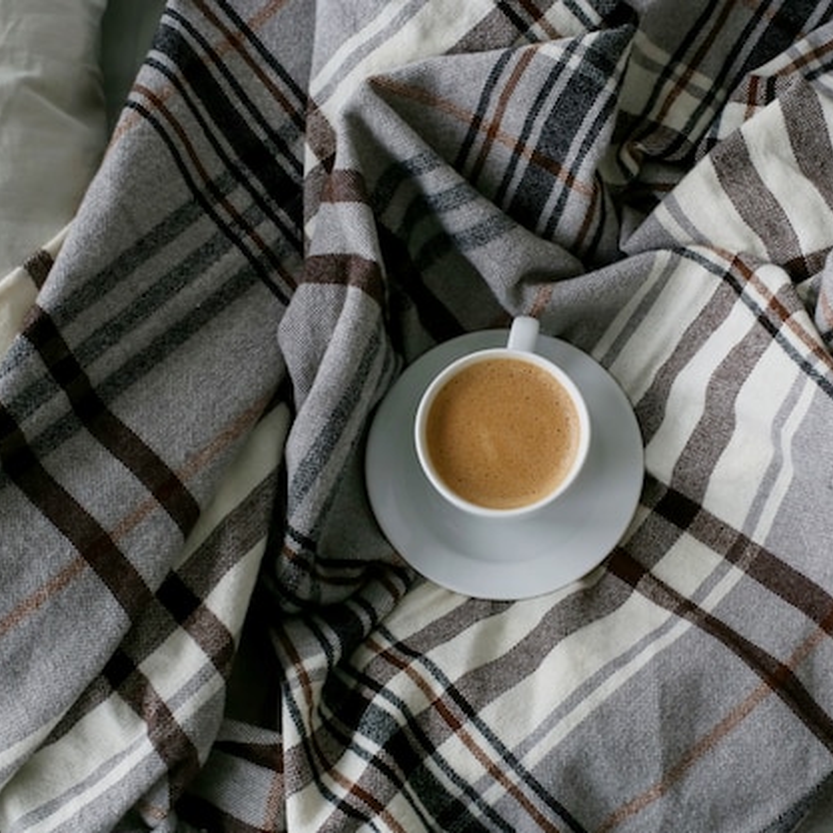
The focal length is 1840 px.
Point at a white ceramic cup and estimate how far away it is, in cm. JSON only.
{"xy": [512, 352], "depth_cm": 96.0}
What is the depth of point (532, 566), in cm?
96.7
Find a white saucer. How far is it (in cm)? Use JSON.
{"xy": [514, 538], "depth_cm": 97.1}
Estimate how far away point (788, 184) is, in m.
0.974
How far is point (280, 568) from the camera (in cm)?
94.3
